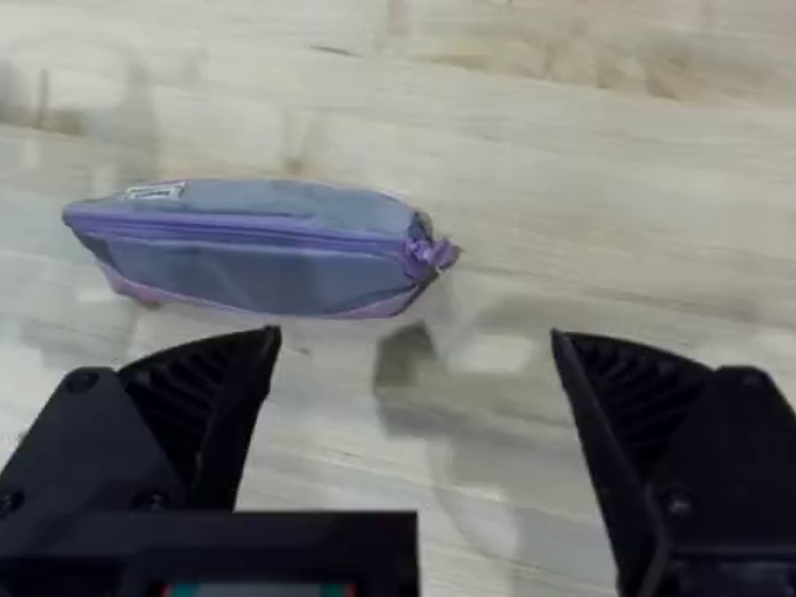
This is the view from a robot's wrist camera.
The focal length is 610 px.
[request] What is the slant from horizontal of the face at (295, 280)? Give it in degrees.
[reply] 48°
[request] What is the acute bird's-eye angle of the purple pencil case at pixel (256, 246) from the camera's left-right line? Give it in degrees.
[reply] 4°
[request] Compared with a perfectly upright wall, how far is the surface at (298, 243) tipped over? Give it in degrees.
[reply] 69°
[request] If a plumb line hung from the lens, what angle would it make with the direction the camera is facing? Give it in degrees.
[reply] 7°
